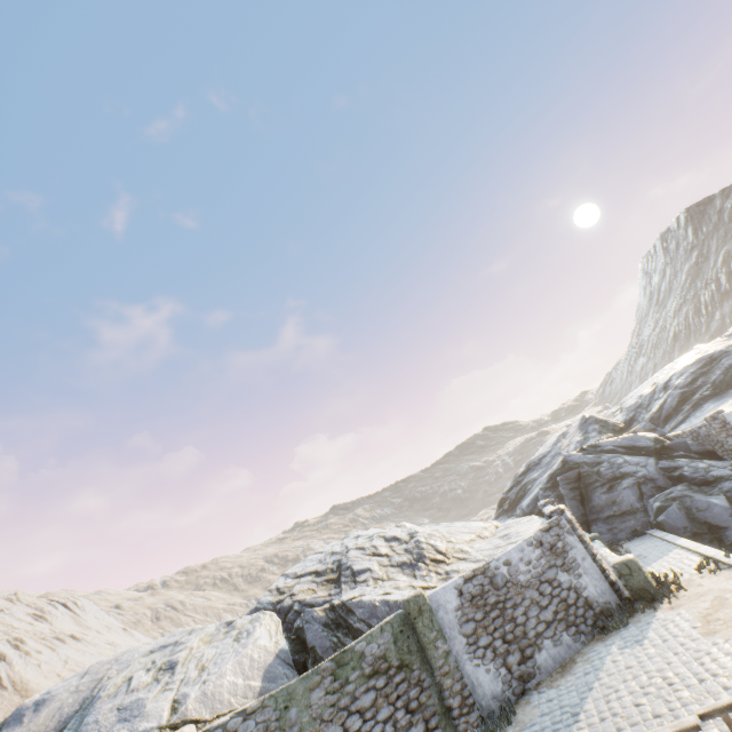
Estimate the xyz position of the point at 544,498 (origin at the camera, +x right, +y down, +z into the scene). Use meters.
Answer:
(11.34, 8.37, 23.19)

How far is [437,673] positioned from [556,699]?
9.08ft

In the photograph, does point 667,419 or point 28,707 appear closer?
point 28,707

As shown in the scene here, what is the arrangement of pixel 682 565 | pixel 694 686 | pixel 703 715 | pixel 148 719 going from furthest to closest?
pixel 682 565 > pixel 148 719 > pixel 694 686 > pixel 703 715

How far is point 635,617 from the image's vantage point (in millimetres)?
10445

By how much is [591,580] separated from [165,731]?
1252 centimetres

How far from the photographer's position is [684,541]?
535 inches

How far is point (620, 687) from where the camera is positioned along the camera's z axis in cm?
788

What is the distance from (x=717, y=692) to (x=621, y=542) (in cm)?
1358

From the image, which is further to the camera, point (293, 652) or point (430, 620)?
point (293, 652)

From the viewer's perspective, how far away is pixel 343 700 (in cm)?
891

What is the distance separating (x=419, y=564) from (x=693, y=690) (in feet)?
38.2

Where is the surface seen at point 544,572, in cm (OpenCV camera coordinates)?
(552, 637, 1130)

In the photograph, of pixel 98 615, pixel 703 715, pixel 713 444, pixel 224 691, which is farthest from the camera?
pixel 98 615

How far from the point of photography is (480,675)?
961cm

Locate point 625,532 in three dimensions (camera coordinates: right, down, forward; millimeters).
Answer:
(12862, 8263, 18172)

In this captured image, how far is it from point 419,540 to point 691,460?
1426 centimetres

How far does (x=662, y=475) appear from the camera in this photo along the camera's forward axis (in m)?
18.1

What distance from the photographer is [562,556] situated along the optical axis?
38.2 feet

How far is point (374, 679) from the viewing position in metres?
9.21

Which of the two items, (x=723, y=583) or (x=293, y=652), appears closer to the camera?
(x=723, y=583)

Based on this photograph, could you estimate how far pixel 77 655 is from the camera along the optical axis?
108 ft

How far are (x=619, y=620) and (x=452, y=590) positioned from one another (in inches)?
191
